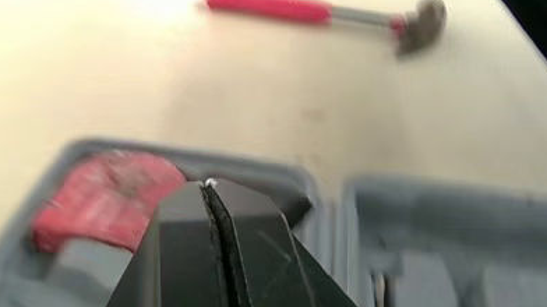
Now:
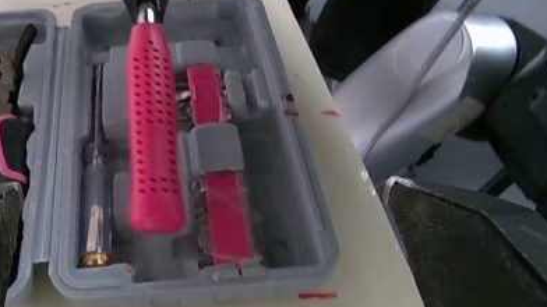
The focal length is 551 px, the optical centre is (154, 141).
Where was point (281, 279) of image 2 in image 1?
out of view
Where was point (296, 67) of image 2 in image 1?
out of view
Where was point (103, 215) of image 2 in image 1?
out of view
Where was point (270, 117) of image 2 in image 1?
out of view
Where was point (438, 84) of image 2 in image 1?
out of view
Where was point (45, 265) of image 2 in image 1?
out of view
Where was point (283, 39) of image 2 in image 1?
out of view
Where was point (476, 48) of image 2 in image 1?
out of view
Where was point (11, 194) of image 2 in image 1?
on the gripper
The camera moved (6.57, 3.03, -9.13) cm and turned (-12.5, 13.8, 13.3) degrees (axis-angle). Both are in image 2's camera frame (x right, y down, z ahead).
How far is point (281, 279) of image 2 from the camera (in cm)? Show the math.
In image 1: out of view, so can't triangulate
Depth by eye ≈ 20.3 cm
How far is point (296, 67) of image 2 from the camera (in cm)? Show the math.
In image 1: out of view, so can't triangulate
Depth by eye ≈ 31.2 cm
